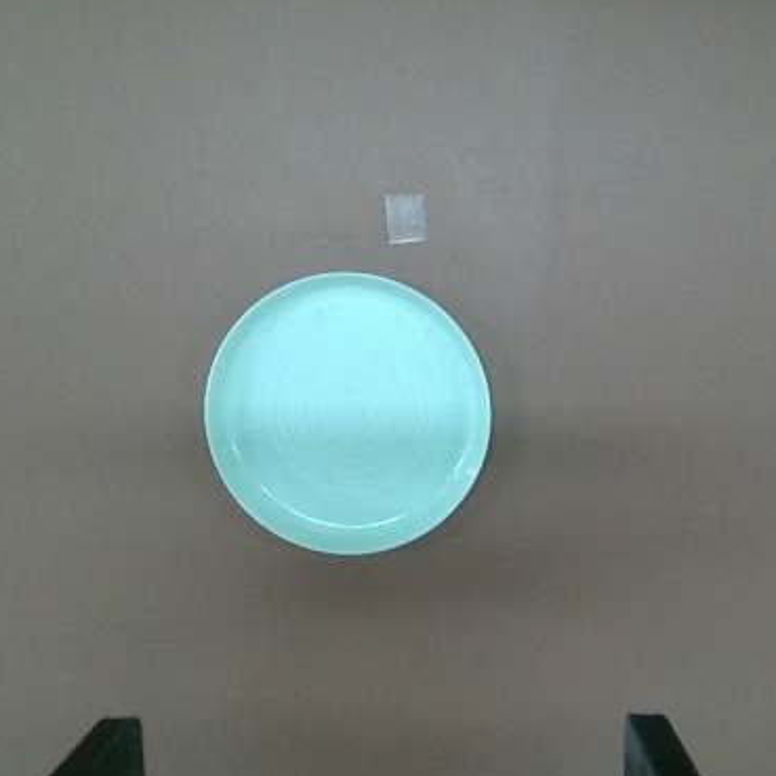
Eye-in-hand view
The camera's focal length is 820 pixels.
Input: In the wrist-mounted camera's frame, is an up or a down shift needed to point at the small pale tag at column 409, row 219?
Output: Up, in its own frame.
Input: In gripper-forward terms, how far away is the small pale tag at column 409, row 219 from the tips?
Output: That'd be 14.7 in.
